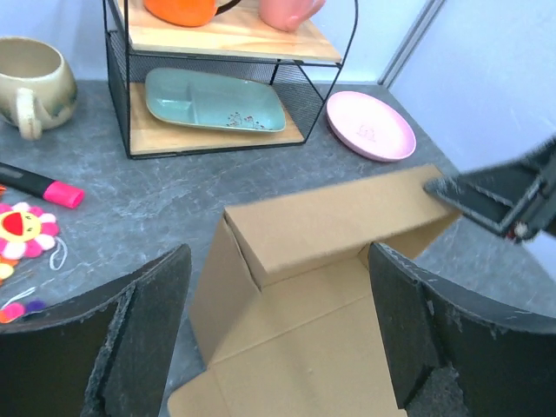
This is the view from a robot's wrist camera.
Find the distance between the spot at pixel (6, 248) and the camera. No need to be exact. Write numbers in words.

Thirty-three centimetres

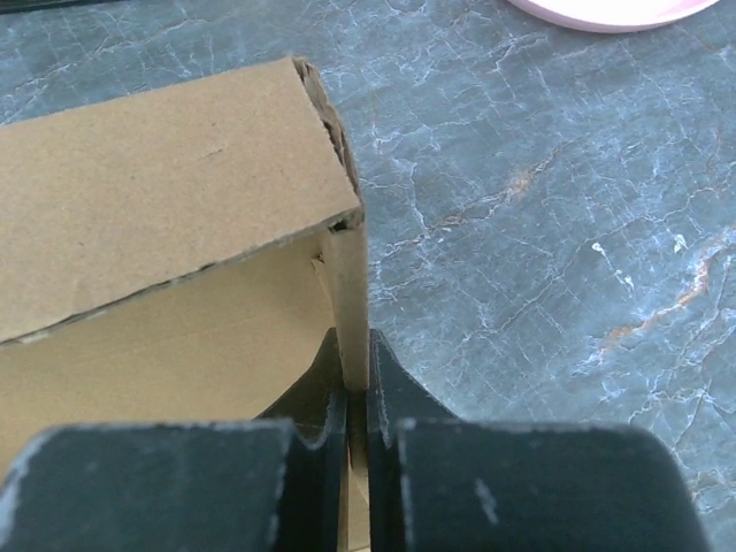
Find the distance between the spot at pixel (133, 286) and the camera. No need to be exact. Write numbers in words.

Seven centimetres

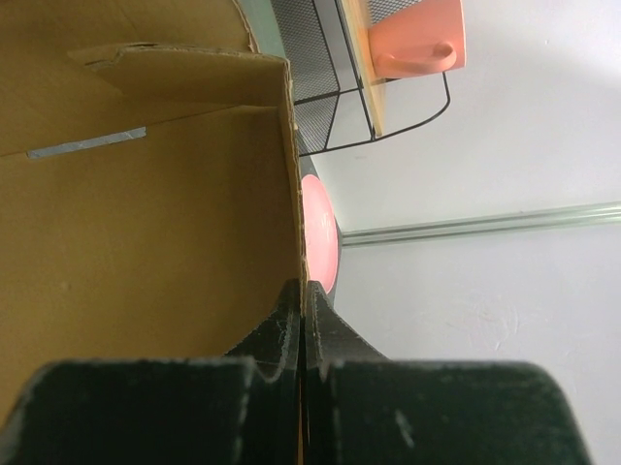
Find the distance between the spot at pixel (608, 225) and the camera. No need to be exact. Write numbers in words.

Seventy-one centimetres

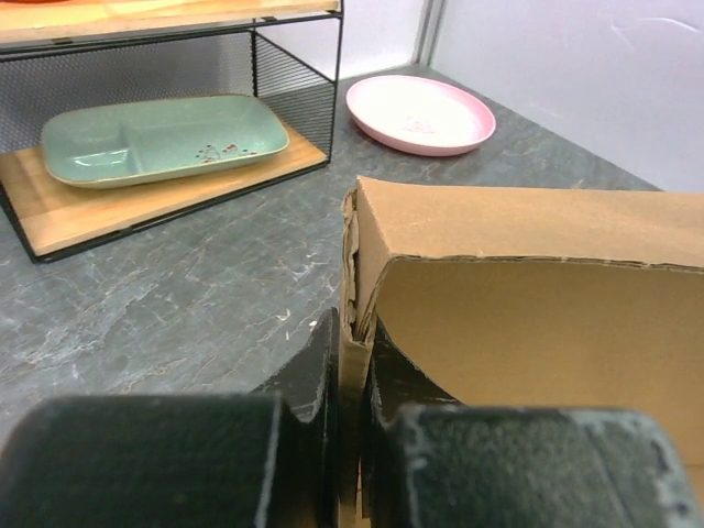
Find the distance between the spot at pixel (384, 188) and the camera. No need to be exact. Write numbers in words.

Thirteen centimetres

